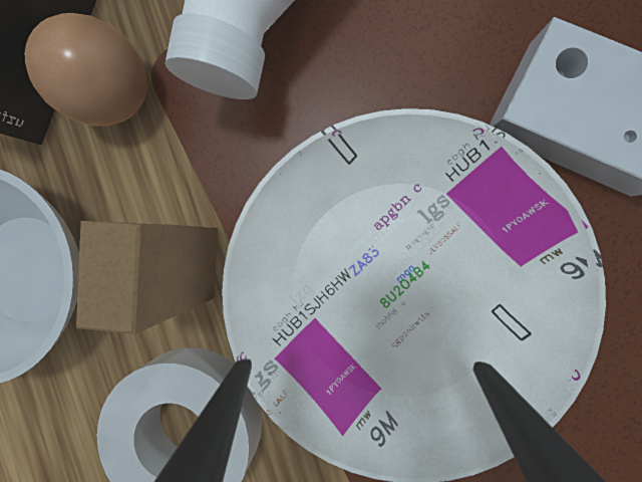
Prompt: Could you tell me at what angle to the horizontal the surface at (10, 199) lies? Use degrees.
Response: Approximately 52°.

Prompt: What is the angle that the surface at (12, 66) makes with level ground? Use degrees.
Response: Approximately 90°.

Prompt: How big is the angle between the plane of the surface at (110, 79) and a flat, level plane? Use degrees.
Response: Approximately 63°.

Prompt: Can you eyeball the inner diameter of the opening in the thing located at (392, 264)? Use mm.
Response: Approximately 134 mm.

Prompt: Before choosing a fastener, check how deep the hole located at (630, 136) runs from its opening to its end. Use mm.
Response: Approximately 3 mm.

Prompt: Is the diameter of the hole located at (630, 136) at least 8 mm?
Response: No.

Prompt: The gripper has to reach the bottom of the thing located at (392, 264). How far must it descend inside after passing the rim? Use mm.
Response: Approximately 16 mm.

